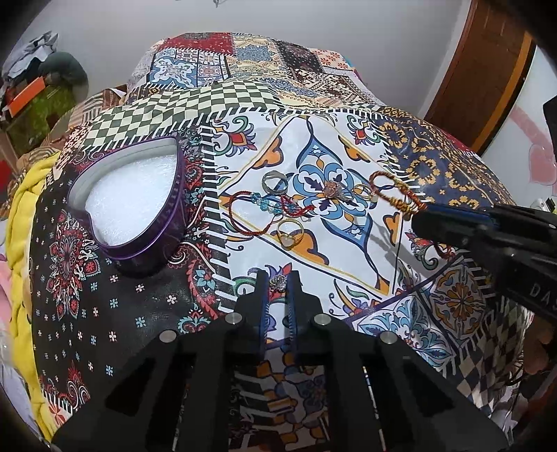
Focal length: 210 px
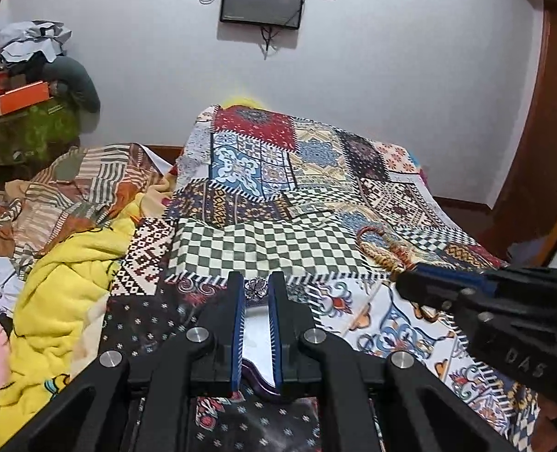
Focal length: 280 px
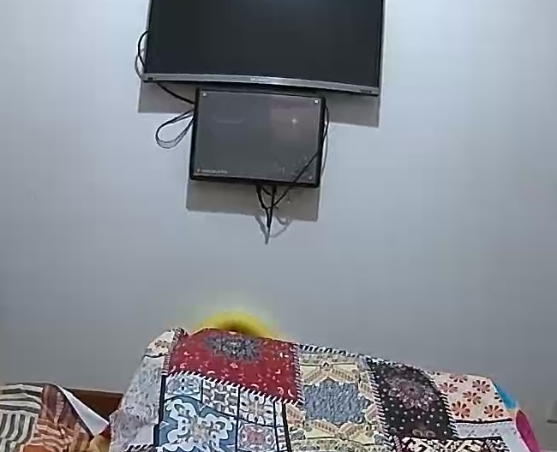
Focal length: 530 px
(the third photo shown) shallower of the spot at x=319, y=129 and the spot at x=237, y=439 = spot at x=237, y=439
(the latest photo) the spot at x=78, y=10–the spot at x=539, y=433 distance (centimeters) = 228.8
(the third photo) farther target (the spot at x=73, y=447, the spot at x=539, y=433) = spot at x=539, y=433
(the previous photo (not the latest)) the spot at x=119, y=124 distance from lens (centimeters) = 139.4
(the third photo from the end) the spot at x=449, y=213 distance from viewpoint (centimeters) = 9.4
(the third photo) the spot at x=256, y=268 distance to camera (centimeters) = 168.9
